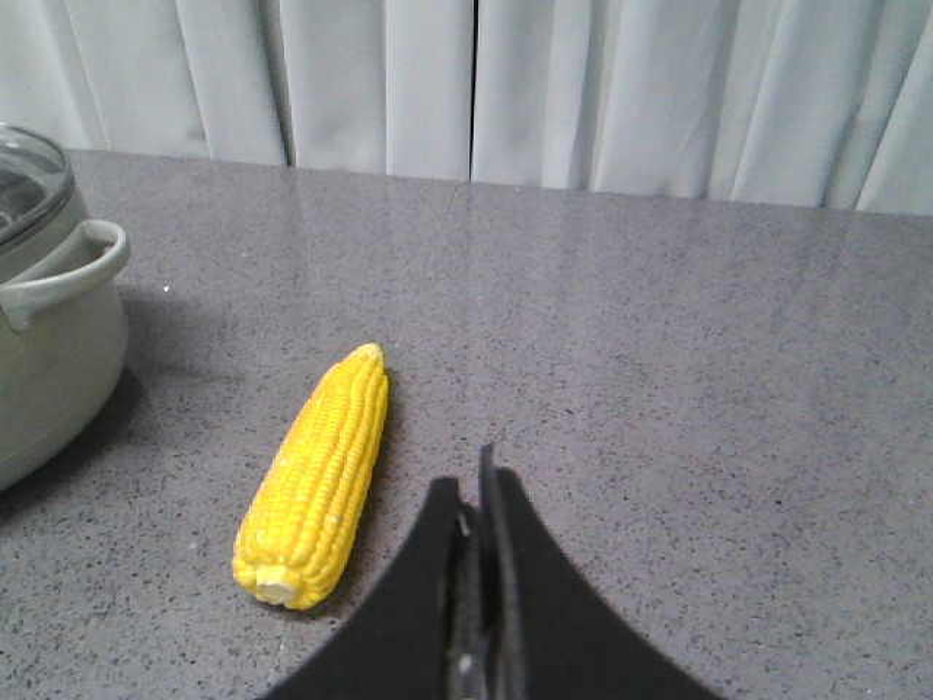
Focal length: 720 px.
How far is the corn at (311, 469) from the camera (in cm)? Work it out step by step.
Real span ≈ 4.9 cm
Endpoints: (276, 455), (368, 492)
Span in pixels = √((368 − 276)² + (492 − 455)²) = 99 px
Depth = focal length × real span / span in pixels = 720 × 4.9 / 99 = 35.6 cm
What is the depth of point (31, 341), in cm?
34.8
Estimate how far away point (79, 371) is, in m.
0.38
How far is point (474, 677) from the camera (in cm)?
10.2
